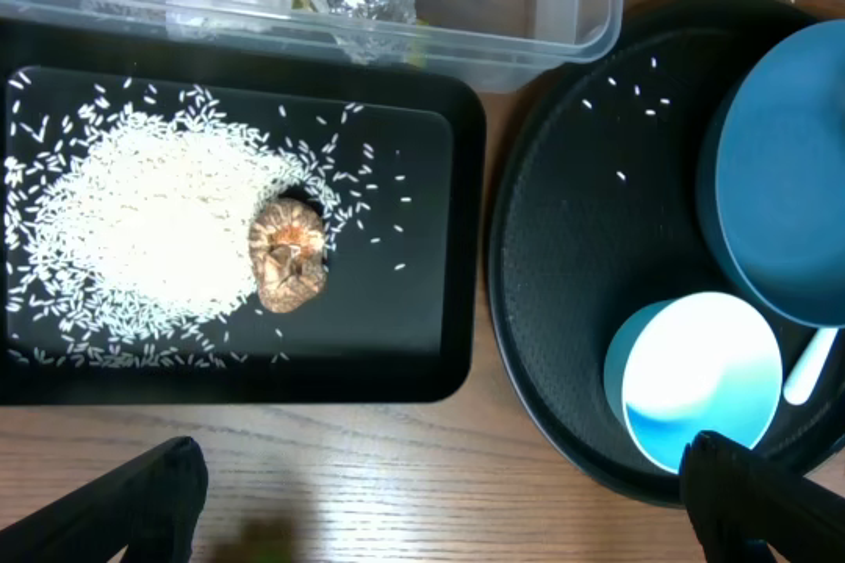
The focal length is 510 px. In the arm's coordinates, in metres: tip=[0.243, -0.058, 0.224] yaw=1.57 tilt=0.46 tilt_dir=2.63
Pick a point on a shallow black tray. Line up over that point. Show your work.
Shallow black tray: pixel (376, 343)
Going straight down, the gripper lands at: (357, 313)
Offset right in the picture ≈ 0.012 m
Offset up in the picture ≈ -0.020 m
Picture right, in the arm's axes = (cos(yaw), sin(yaw)) = (cos(1.57), sin(1.57)) = (0.001, 1.000)
Picture up, in the arm's axes = (-sin(yaw), cos(yaw)) = (-1.000, 0.001)
Move = offset right × picture right + offset up × picture up = 0.012 × (0.001, 1.000) + (-0.020) × (-1.000, 0.001) = (0.020, 0.012) m
Target = tip + move = (0.243, -0.058) + (0.020, 0.012) = (0.263, -0.046) m
Length of the move = √(0.020² + 0.012²) = 0.023 m
Already lined up (within 0.02 m)? 0.023 ≥ 0.02, so no
